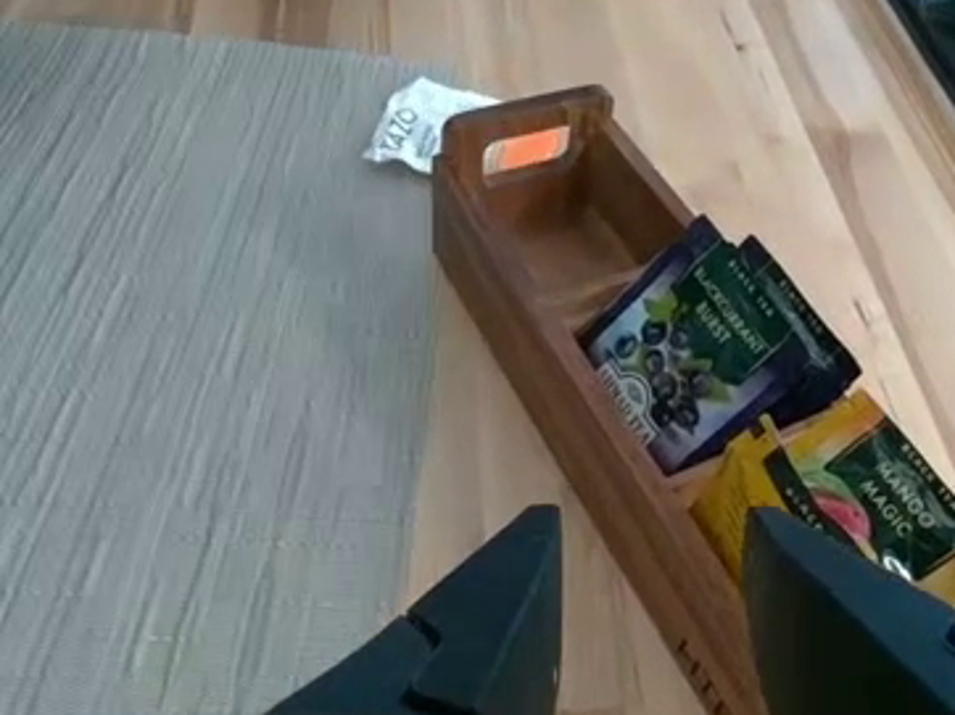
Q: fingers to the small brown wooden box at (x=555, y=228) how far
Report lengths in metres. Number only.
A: 0.271
